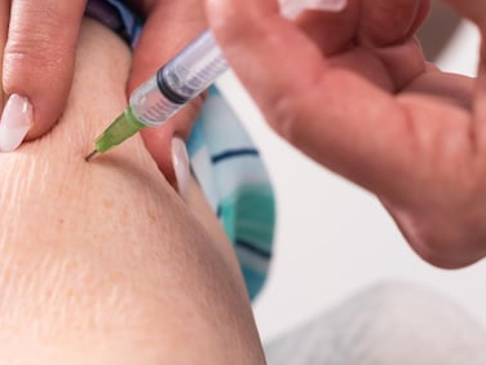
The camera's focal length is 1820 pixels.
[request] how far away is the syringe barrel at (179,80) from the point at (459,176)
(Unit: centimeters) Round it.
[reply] 8
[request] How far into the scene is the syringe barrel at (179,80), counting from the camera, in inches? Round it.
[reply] 19
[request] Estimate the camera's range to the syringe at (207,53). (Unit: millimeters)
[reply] 472
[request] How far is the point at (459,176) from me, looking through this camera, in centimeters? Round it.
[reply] 44
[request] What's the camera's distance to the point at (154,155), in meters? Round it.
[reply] 0.53
